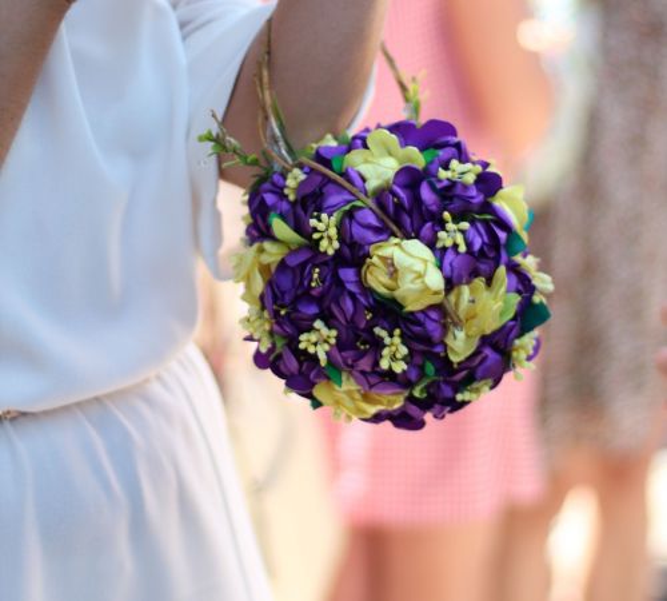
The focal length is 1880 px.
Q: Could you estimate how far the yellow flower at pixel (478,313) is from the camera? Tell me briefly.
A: Roughly 4.1 feet.
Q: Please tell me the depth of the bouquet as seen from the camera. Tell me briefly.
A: That's 4.0 feet.
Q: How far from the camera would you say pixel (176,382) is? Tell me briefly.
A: The camera is 4.7 feet from pixel (176,382).
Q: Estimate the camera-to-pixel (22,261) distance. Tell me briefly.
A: Looks like 4.3 feet.
